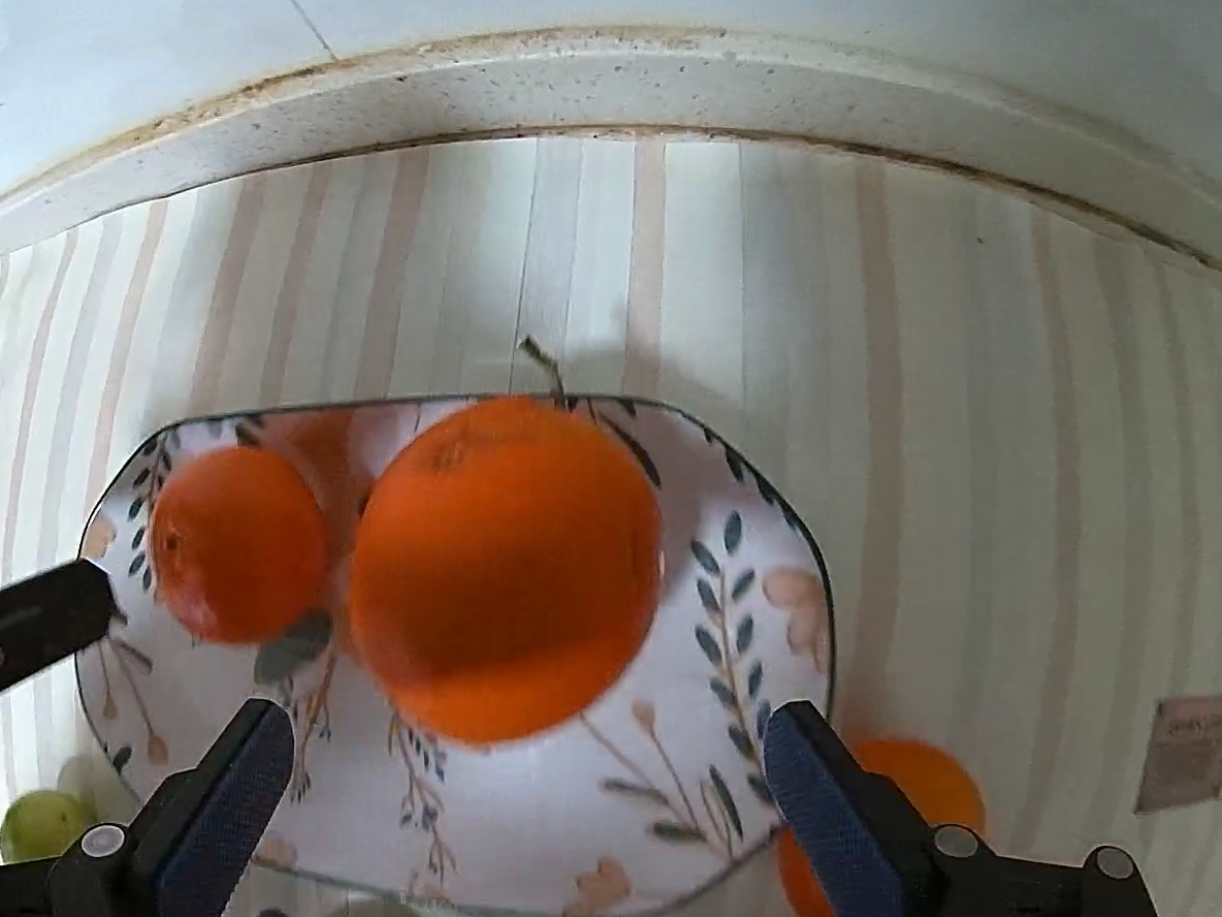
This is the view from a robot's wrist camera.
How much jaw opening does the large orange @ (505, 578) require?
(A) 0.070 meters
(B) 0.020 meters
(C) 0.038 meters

A

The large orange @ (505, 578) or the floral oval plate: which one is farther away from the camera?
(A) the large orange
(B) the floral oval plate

B

